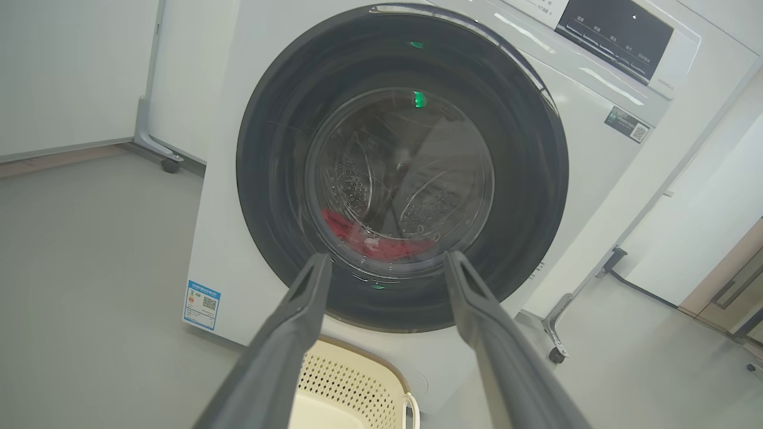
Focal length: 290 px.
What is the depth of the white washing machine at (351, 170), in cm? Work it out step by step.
Actual size ≈ 58.6 cm
Endpoints: (211, 142), (588, 218)
Apparent size = √((588 - 211)² + (218 - 142)²) = 385 px
Depth = focal length · actual size / apparent size = 290 · 58.6 / 385 = 44.1 cm
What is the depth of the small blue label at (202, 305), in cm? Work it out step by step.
Actual size ≈ 6.5 cm
Endpoints: (185, 302), (217, 308)
Apparent size = √((217 - 185)² + (308 - 302)²) = 33 px
Depth = focal length · actual size / apparent size = 290 · 6.5 / 33 = 57.1 cm
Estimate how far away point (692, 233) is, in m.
2.48
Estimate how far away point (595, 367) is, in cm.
114.4
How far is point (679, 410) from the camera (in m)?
1.14
